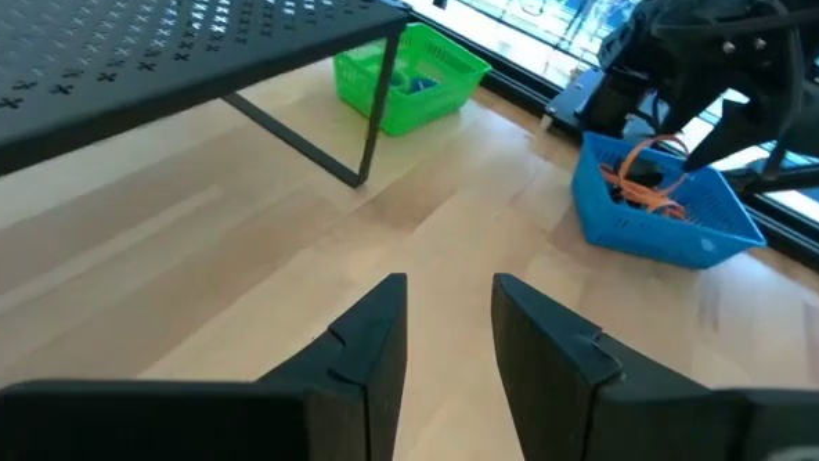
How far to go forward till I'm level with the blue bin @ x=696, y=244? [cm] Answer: 26.7 cm
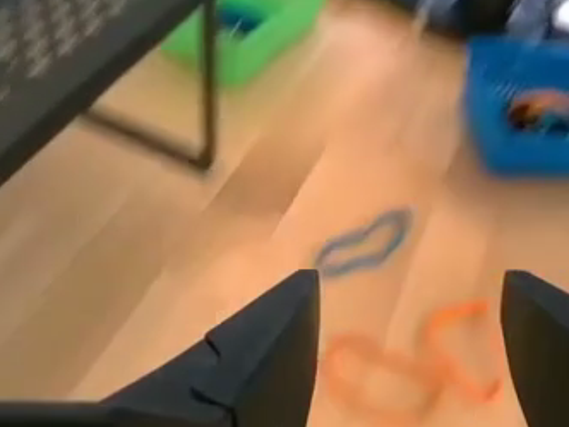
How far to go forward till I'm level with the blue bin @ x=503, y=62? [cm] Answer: 39.3 cm
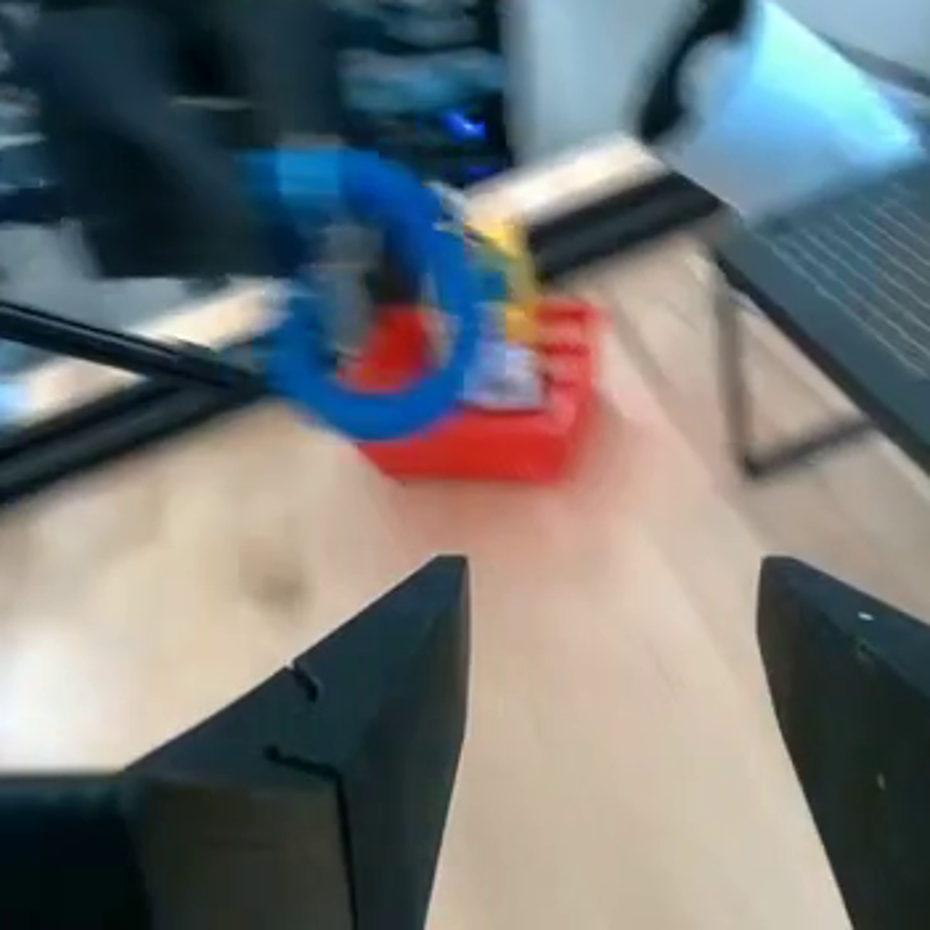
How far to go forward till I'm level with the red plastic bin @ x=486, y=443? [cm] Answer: 36.8 cm
